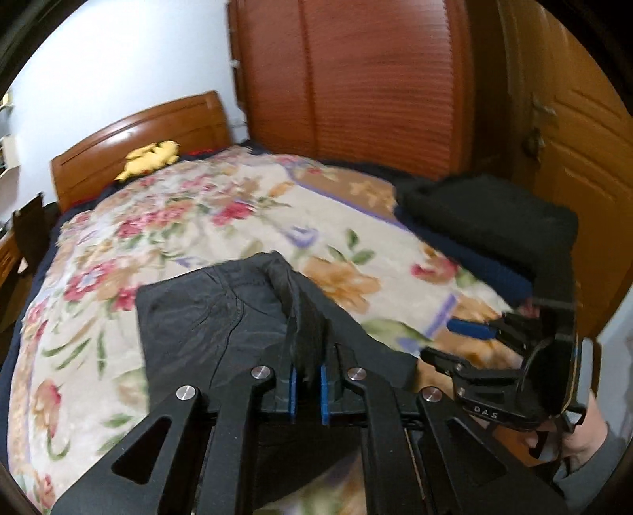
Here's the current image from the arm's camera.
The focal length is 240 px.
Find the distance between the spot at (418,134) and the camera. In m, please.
0.577
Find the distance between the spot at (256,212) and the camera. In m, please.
0.617
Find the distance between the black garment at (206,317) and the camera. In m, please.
0.251
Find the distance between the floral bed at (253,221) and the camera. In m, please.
0.577
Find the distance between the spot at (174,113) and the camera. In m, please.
1.266
